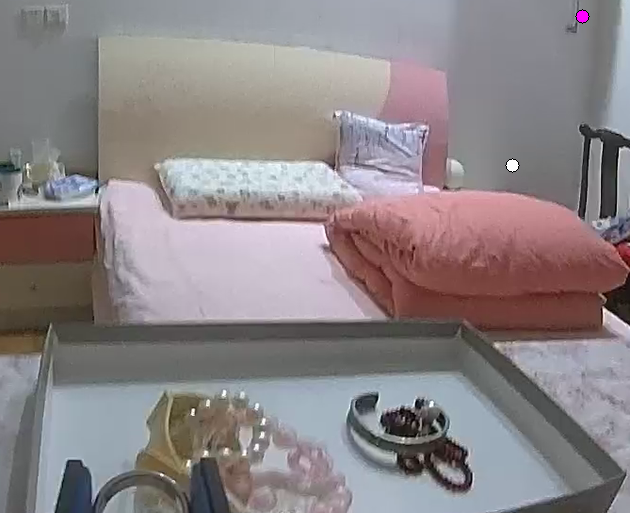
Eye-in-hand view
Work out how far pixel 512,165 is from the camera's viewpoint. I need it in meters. Roughly 2.79 metres from the viewpoint.
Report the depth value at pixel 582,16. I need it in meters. Approximately 2.74 metres.
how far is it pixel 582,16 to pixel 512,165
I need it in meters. It's about 0.99 metres.
